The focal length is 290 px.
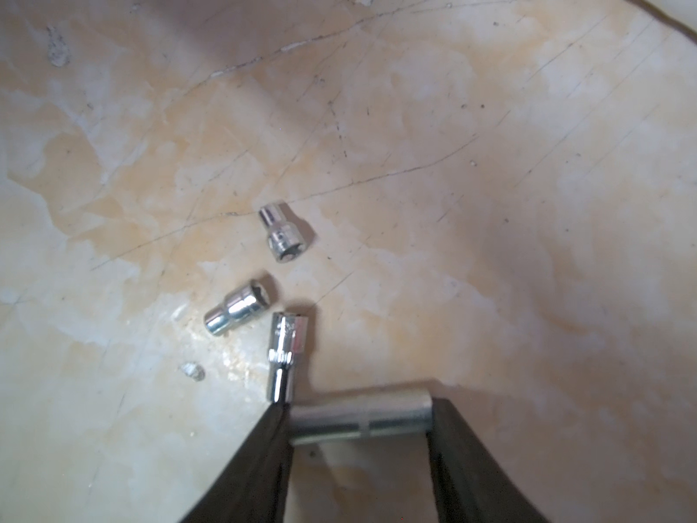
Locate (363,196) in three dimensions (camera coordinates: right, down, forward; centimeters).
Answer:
(0.6, -2.2, 10.7)

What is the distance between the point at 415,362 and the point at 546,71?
11.4 centimetres

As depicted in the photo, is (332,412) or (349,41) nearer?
(332,412)

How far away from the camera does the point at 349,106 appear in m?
0.110

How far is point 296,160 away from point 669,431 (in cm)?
15.8

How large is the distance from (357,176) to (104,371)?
11.0 centimetres

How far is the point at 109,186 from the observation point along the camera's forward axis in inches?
4.33

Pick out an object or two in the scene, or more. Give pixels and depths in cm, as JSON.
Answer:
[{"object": "stepped socket", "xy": [286, 358], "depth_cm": 9.8}, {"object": "long socket", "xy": [359, 419], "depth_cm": 9.1}, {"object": "short socket", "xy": [238, 305], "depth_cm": 9.6}, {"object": "bench", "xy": [525, 226], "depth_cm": 10.5}, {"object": "squat socket", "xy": [285, 235], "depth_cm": 9.7}]

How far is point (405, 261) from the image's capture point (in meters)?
0.105

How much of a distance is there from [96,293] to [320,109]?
0.335 feet

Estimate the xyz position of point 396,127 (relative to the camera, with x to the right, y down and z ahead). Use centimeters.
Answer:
(1.8, -4.7, 10.9)

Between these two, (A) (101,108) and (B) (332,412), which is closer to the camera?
(B) (332,412)

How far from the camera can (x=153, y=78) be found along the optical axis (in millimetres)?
113

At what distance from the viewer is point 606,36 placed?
0.360 ft

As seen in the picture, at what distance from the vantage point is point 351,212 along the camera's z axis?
107 millimetres

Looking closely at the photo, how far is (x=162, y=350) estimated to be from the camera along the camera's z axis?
105mm

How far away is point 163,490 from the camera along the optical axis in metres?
0.101
